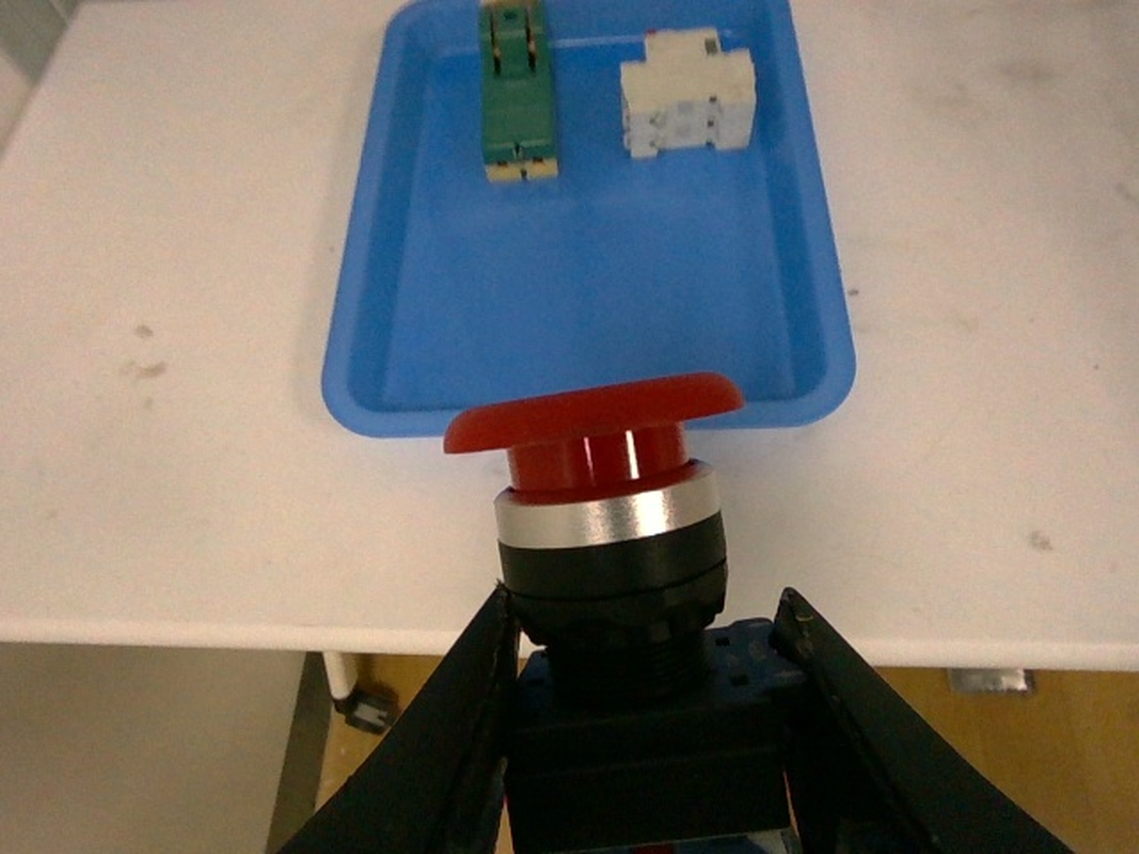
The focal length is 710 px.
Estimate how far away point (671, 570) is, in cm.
8.1
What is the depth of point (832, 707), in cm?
7.6
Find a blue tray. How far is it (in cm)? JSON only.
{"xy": [614, 271], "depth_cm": 40.1}
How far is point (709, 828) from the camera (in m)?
0.077
